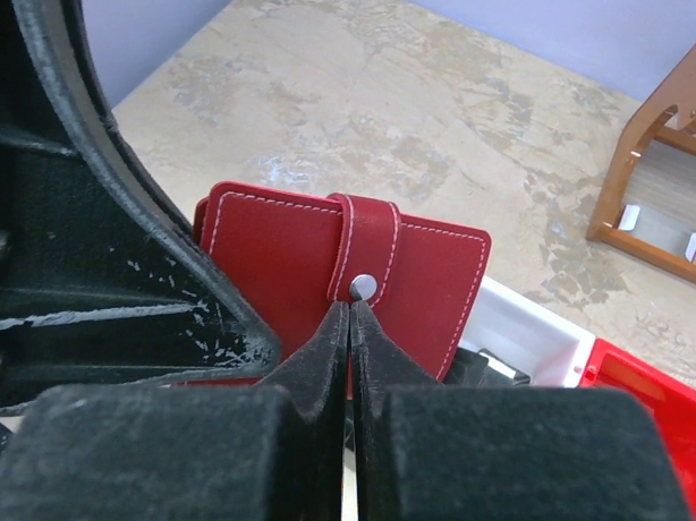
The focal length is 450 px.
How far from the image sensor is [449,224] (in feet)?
0.517

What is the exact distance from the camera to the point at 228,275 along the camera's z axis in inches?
5.17

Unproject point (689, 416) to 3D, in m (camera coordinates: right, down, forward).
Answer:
(0.284, 0.129, 0.361)

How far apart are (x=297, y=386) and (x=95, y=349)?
0.225 feet

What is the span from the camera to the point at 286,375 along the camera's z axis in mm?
86

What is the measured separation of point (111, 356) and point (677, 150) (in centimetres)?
64.2

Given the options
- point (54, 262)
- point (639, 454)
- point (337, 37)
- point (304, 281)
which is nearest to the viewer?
point (639, 454)

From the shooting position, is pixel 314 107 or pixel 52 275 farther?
pixel 314 107

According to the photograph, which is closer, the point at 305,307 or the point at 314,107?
the point at 305,307

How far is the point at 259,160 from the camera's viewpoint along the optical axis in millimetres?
522

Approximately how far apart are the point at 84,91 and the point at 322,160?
440 millimetres

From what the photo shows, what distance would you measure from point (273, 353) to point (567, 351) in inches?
12.57

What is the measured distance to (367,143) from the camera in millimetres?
535

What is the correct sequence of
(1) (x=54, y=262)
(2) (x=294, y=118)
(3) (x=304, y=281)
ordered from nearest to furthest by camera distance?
1. (1) (x=54, y=262)
2. (3) (x=304, y=281)
3. (2) (x=294, y=118)

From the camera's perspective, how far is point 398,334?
16.4 centimetres

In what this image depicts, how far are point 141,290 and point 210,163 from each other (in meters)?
0.434

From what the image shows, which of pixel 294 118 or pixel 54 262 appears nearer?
pixel 54 262

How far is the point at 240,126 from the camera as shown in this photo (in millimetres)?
542

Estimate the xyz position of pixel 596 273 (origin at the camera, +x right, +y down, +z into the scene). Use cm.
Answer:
(26.8, 1.4, 47.2)

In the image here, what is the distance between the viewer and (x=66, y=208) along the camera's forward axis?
0.333 feet

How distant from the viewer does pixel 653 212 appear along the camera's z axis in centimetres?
49.0

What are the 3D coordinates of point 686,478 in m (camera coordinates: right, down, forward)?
(0.271, 0.175, 0.348)

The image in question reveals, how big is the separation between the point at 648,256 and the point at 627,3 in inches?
11.41
